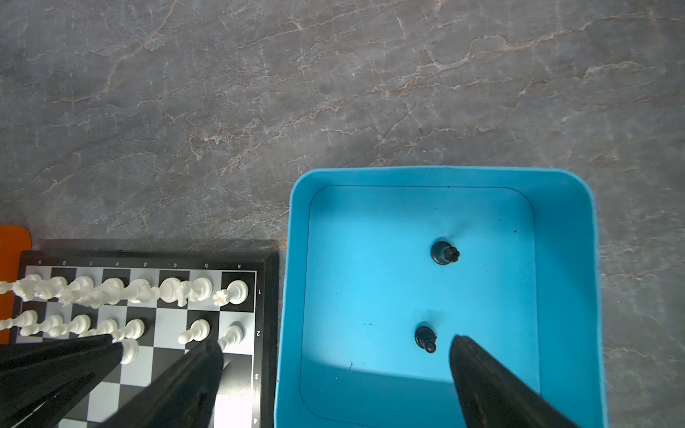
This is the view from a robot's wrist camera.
In a per-half count of items, which half's total, left or right, does the blue tray near (517, 296) not add to? -> left
Measured horizontally, which side edge of the photo is a shorter distance from the pawn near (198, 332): right or left? -> left
Sorting the image centre and the pawn by x ascending, which comes first, the object or the centre? -> the object
